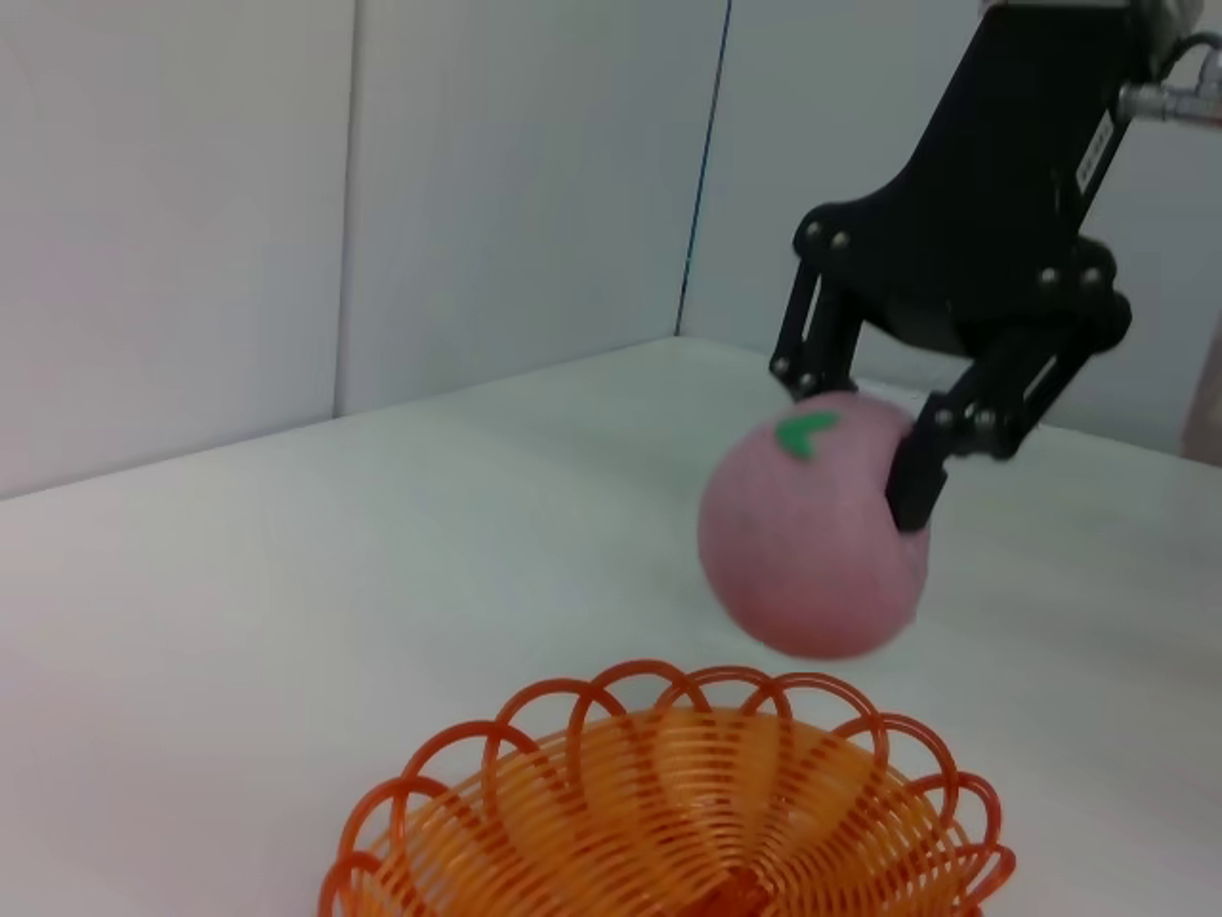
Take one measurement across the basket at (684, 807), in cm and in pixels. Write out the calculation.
Real span ≈ 16.2 cm
Opposite edges: (377, 789), (990, 789)
Apparent span = 990 − 377 = 613 px
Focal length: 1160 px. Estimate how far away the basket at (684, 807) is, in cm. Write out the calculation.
Distance from the camera = focal length × real span / apparent span = 1160 × 16.2 / 613 = 30.7 cm
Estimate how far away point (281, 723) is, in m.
0.353
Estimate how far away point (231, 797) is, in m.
0.318
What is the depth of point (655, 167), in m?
0.817
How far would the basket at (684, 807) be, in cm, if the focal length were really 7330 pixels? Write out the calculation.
Distance from the camera = focal length × real span / apparent span = 7330 × 16.2 / 613 = 193.7 cm
